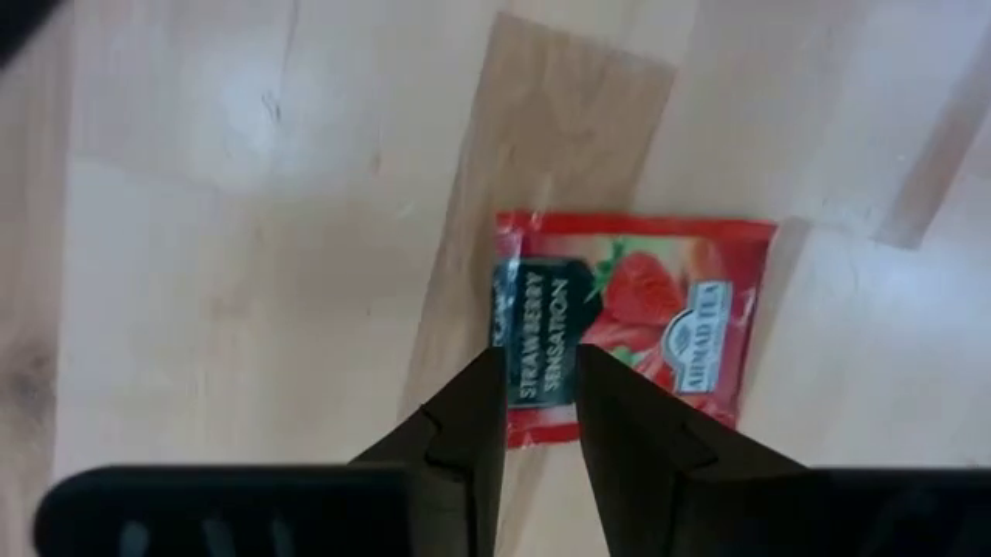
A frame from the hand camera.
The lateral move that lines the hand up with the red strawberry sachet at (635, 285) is 2.7 centimeters right.
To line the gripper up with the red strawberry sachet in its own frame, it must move 0.9 centimeters up.
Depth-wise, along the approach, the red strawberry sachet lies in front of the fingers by 3.1 centimeters.
